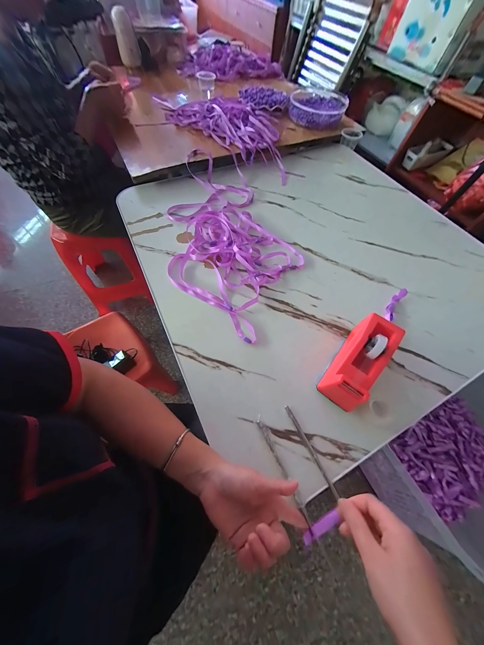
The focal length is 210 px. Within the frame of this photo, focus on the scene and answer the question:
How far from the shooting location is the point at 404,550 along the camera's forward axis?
0.645 feet

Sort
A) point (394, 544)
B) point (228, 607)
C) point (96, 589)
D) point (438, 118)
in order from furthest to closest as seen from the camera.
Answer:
point (438, 118)
point (228, 607)
point (96, 589)
point (394, 544)

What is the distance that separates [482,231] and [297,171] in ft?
4.55

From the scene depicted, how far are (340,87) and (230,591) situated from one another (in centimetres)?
285.8

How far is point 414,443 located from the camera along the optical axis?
1.859ft

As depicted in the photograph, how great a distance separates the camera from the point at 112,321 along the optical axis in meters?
0.83

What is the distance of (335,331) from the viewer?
16.01 inches

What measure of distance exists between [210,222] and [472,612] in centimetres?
158.8

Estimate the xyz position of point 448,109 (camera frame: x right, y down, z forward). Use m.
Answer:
(1.091, -1.125, 1.110)

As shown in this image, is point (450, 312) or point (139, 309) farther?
point (139, 309)

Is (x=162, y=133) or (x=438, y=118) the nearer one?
(x=162, y=133)

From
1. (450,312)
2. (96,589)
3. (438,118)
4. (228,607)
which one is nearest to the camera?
(96,589)

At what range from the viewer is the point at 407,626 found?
0.547ft

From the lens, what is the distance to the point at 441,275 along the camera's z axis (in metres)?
0.49

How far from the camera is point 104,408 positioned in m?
0.26

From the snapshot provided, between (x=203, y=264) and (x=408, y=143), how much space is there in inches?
65.35

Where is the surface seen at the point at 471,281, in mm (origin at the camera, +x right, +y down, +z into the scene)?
(536, -97, 491)

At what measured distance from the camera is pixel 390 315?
0.42 metres

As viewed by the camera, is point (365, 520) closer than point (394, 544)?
No

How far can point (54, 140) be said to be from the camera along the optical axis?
0.58m

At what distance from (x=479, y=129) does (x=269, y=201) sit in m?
1.81

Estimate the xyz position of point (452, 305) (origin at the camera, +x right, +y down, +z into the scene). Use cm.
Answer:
(45.4, -3.6, 45.3)

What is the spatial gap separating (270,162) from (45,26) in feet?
3.80
